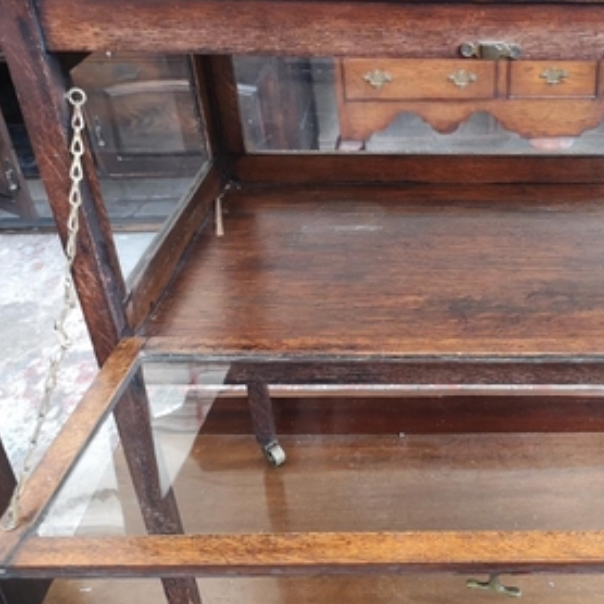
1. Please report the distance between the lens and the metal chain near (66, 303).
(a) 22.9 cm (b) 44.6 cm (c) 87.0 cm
c
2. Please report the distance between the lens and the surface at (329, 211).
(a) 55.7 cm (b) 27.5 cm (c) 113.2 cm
c
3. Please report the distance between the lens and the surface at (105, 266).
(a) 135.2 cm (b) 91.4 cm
b
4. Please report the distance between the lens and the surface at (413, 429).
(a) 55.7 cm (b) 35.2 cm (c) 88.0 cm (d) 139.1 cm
d
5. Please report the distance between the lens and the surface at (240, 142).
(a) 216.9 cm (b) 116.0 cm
b
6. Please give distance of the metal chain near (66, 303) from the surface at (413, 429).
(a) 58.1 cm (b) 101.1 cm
a
